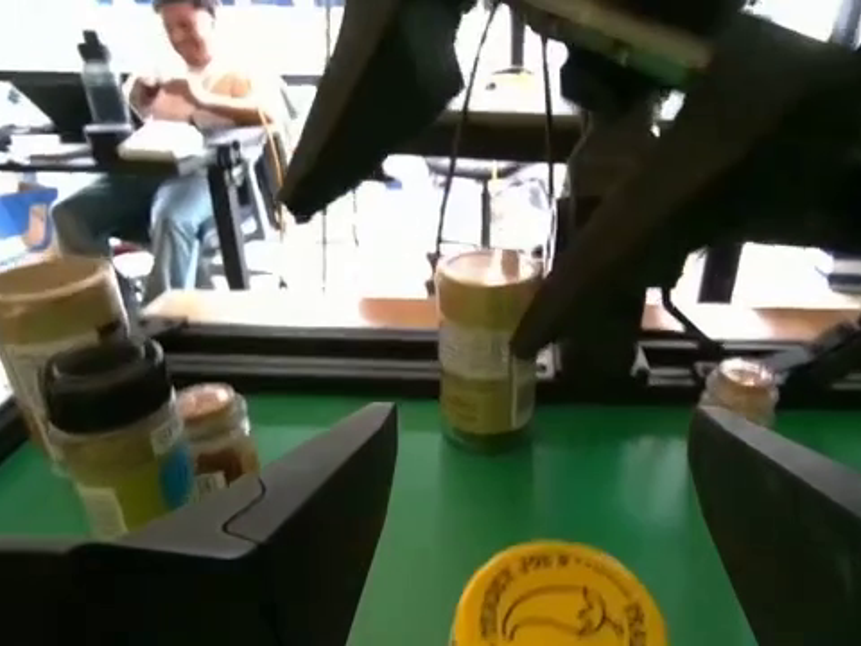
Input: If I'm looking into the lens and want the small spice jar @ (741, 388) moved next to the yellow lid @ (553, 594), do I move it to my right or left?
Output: Right
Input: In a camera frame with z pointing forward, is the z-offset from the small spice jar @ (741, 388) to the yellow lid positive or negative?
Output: Negative
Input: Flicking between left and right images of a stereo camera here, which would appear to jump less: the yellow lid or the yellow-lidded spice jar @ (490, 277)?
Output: The yellow-lidded spice jar
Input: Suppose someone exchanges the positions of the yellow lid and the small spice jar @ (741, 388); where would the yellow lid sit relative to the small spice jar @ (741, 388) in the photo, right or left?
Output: Right
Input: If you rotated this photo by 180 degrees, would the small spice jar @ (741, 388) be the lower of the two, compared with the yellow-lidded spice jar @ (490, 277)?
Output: No
